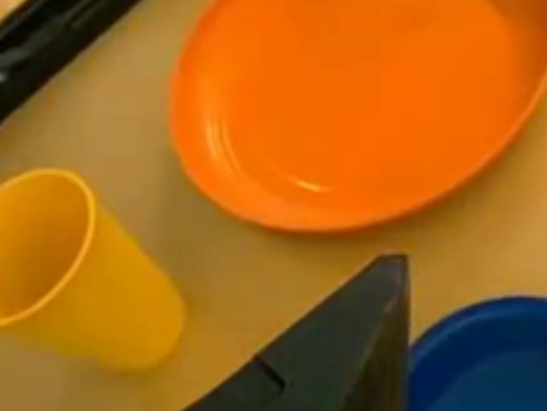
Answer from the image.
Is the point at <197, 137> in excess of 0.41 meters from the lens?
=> Yes
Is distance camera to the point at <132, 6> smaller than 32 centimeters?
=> No
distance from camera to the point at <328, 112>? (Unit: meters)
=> Roughly 0.529 meters
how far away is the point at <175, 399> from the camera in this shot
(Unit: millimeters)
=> Roughly 484 millimeters
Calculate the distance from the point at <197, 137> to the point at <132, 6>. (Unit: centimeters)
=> Roughly 19.9 centimeters
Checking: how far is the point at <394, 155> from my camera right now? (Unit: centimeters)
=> Roughly 48.5 centimeters
